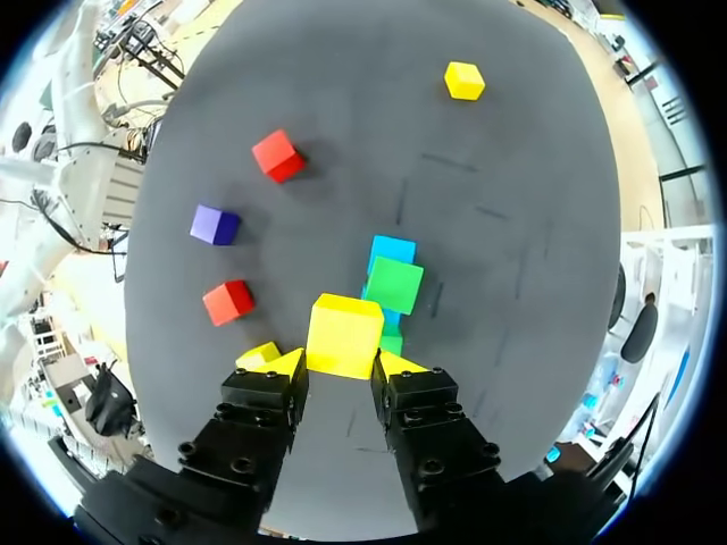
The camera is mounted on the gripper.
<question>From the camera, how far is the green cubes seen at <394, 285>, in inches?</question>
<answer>Around 5.5 in.</answer>
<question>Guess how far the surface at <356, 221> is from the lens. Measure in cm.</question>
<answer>The camera is 19.8 cm from the surface at <356, 221>.</answer>
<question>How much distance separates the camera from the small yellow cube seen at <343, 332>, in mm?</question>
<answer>Somewhere near 95 mm.</answer>
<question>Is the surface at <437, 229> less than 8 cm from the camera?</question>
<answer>No</answer>
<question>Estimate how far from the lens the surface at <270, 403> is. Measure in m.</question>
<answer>Depth: 0.063 m.</answer>
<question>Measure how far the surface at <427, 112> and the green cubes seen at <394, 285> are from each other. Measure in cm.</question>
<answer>Estimated: 17.2 cm.</answer>
